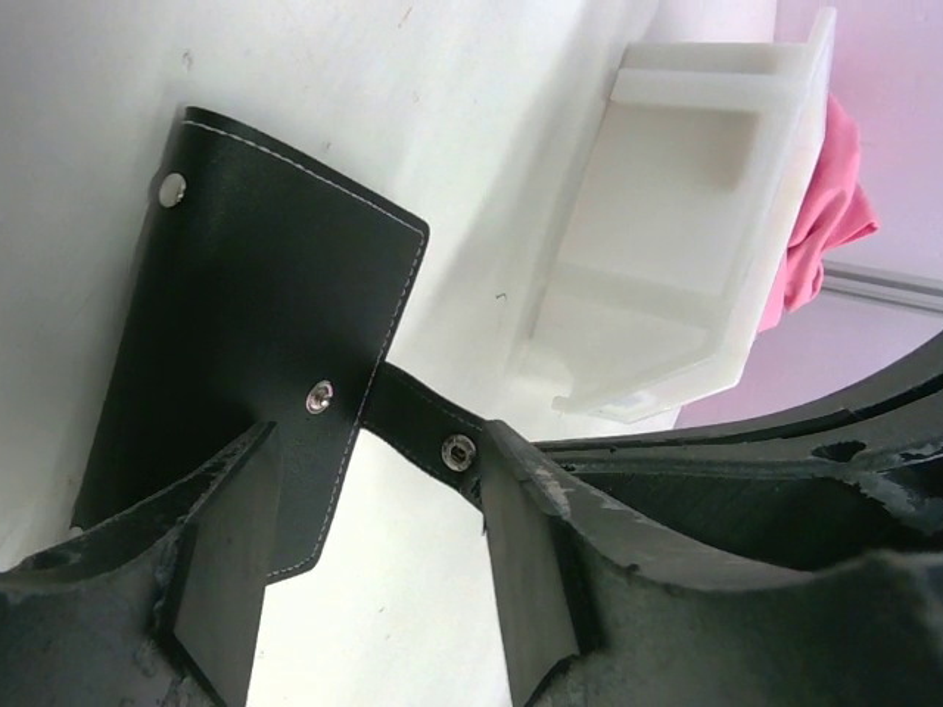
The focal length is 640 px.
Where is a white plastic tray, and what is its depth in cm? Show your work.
Position in the image: (694, 221)
Edges: (608, 419), (744, 43)
Apparent span = sqrt((744 - 608)^2 + (419 - 43)^2) = 400 px
True span: about 16.7 cm
Depth = focal length * true span / apparent span = 640 * 16.7 / 400 = 26.7 cm
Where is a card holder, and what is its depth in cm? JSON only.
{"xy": [254, 326], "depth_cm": 13.7}
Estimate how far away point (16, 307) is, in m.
0.11
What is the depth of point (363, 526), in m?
0.23
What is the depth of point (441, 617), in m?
0.31
